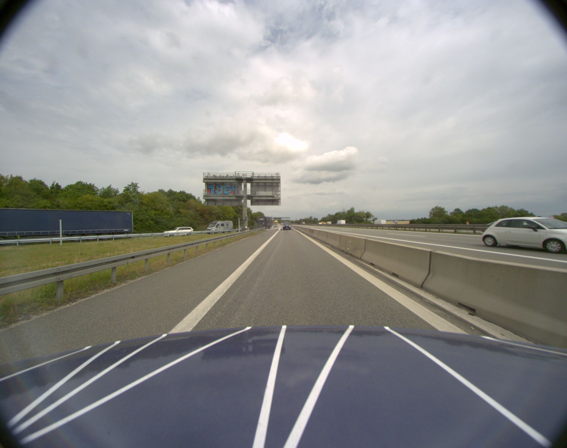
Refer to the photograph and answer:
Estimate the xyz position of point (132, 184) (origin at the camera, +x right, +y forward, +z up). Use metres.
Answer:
(-30.49, 39.88, 8.28)

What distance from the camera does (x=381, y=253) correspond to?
6.37m

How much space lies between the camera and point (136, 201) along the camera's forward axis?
3688 cm

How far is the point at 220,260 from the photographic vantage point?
30.8ft

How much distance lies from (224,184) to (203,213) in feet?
53.5

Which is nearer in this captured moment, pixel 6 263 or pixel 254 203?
pixel 6 263

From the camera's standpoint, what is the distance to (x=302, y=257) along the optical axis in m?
9.40

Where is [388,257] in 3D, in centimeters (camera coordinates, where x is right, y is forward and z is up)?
(309, 595, -93)

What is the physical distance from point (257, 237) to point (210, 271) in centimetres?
1676

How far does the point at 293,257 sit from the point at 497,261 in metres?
7.76

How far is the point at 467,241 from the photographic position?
1135 centimetres

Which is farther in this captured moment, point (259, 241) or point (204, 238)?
point (204, 238)

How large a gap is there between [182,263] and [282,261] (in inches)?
182

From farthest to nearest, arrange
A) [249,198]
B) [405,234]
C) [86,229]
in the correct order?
[249,198]
[86,229]
[405,234]

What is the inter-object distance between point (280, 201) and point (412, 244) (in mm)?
27456

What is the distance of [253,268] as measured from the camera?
748cm

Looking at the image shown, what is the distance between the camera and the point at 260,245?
49.1ft

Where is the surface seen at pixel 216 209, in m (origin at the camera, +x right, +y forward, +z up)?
(-17.76, 52.20, 4.29)

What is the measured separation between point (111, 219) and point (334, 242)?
30.2 m

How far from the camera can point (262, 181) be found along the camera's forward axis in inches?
1459

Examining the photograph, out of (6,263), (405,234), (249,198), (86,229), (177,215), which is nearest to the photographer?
(6,263)

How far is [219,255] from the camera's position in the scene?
36.0 ft
